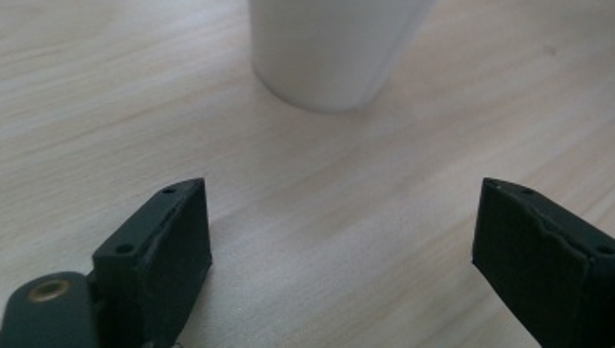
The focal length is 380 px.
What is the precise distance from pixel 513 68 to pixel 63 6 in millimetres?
193

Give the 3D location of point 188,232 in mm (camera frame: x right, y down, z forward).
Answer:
(-25, 12, 80)

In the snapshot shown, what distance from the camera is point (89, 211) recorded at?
0.109 m

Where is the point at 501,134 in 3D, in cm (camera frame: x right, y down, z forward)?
(7.8, -1.6, 15.2)

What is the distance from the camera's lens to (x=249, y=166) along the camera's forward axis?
12.5 cm

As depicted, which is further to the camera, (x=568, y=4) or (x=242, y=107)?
(x=568, y=4)

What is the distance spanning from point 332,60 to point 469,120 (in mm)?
69

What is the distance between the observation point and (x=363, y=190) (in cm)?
12.8

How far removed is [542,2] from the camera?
0.677 ft

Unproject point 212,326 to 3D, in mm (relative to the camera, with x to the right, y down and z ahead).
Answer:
(-25, 40, 99)

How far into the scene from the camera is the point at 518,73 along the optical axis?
0.568 ft

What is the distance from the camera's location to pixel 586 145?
158mm

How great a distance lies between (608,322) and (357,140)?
0.089 m

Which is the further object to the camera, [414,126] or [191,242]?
[414,126]

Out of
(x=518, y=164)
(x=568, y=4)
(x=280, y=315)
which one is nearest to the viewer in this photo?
(x=280, y=315)

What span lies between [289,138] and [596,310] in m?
0.096

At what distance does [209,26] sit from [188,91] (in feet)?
0.114

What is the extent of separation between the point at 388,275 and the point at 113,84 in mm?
113

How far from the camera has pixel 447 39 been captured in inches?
6.94

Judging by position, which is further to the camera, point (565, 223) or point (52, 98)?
point (52, 98)

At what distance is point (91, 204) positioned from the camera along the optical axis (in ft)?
0.360

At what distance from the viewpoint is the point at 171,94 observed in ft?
0.438

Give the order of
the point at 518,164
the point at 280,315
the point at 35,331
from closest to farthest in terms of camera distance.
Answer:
1. the point at 35,331
2. the point at 280,315
3. the point at 518,164
